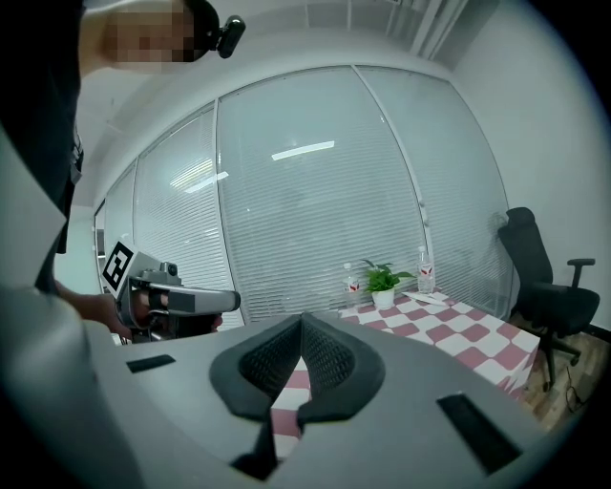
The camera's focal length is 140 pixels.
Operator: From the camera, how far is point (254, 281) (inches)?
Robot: about 29.8 inches
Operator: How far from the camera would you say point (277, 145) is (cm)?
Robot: about 73.9 centimetres
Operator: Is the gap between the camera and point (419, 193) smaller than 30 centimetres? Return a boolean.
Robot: false
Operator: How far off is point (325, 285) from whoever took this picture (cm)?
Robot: about 72.4 centimetres
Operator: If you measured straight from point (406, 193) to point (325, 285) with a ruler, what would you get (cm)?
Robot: about 67.3 centimetres
